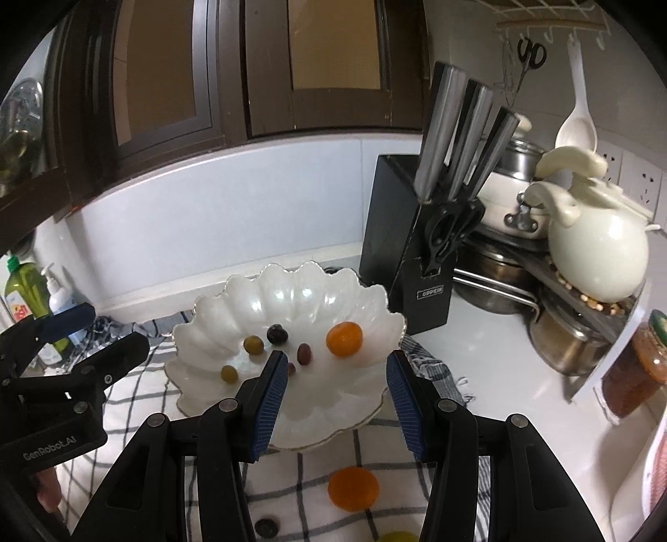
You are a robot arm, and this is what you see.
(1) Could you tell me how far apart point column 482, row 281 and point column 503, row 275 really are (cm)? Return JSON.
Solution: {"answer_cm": 3.8}
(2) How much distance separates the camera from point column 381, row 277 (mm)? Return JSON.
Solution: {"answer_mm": 358}
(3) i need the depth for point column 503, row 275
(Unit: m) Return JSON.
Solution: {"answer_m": 0.332}
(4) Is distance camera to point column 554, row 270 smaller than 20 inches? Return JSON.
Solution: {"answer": true}
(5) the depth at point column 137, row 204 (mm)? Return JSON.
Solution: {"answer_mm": 304}
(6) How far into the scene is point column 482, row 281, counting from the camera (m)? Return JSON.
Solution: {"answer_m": 0.341}
